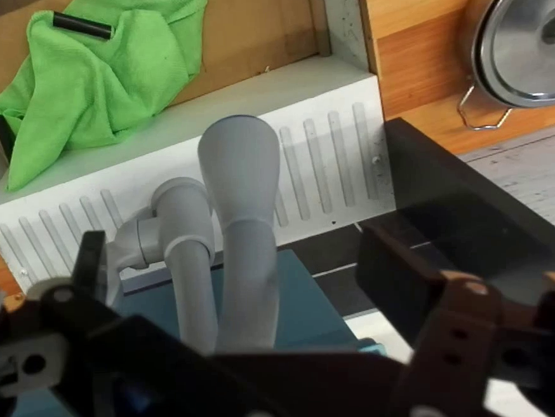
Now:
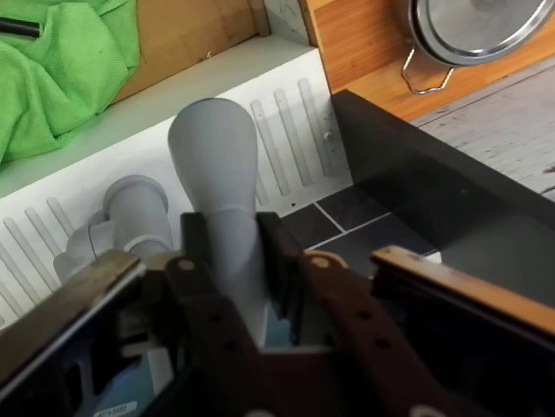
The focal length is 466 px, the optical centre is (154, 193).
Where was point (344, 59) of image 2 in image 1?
[401, 88]
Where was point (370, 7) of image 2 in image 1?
[434, 41]
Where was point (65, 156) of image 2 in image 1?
[121, 152]
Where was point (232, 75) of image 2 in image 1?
[288, 92]
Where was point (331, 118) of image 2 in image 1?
[382, 144]
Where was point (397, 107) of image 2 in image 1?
[449, 140]
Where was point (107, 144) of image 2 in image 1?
[162, 145]
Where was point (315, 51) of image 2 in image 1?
[374, 78]
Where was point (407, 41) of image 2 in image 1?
[468, 77]
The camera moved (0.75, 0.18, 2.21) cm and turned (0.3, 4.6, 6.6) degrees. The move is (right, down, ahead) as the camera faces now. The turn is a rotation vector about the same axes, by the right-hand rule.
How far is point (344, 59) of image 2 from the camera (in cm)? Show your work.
Same point in image 1: (401, 88)
Lens distortion: small
With the camera's turn undone = (401, 88) rotated by (-0.3, -4.6, -6.6) degrees = (342, 70)
Disparity in y = 70 − 59 = 11 px
Pixels from centre = 70 − 193 = -123 px
Depth = (focal length × move down − pixels from centre × move ahead) ÷ disparity = (466 × 0.18 − (-123) × 2.21) ÷ 11 = (83.88 − (-271.83)) ÷ 11 = 355.71 ÷ 11 = 32.3 cm
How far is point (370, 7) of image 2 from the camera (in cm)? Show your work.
Same point in image 1: (434, 41)
Lens distortion: small
With the camera's turn undone = (434, 41) rotated by (-0.3, -4.6, -6.6) degrees = (367, 22)
Disparity in y = 22 − 7 = 15 px
Pixels from centre = 22 − 193 = -171 px
Depth = (focal length × move down − pixels from centre × move ahead) ÷ disparity = (466 × 0.18 − (-171) × 2.21) ÷ 15 = (83.88 − (-377.91)) ÷ 15 = 461.79 ÷ 15 = 30.8 cm
